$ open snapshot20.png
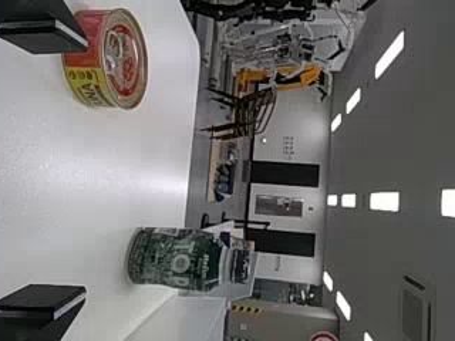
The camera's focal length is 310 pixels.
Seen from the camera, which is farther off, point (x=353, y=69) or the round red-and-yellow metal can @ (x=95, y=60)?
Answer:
point (x=353, y=69)
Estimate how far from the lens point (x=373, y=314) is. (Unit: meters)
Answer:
Somewhere near 5.0 m.
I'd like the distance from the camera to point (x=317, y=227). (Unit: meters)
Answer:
Close to 10.0 m.
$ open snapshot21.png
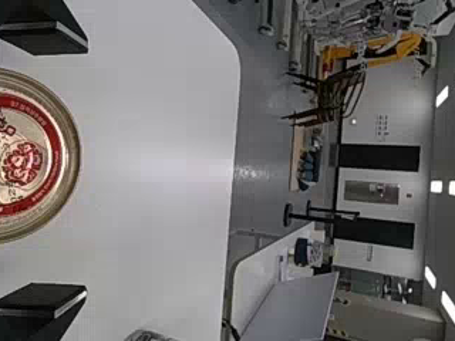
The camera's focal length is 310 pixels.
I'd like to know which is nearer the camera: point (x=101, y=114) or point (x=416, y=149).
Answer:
I'd say point (x=101, y=114).
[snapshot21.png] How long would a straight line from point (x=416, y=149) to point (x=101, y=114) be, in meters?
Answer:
Roughly 10.1 m.
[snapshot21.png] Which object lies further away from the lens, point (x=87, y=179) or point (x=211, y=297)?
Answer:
Point (x=211, y=297) is further.
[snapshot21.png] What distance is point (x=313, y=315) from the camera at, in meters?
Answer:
It's roughly 0.8 m from the lens.
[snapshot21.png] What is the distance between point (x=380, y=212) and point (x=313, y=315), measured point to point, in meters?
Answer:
I get 9.6 m.
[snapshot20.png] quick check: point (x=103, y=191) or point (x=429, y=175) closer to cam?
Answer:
Going with point (x=103, y=191).
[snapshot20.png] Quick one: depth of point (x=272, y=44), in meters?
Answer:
3.7 m, roughly.
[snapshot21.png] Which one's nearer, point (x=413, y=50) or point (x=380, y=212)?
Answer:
Point (x=413, y=50) is the nearer one.
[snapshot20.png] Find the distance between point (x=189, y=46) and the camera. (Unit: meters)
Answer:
Maybe 0.5 m.
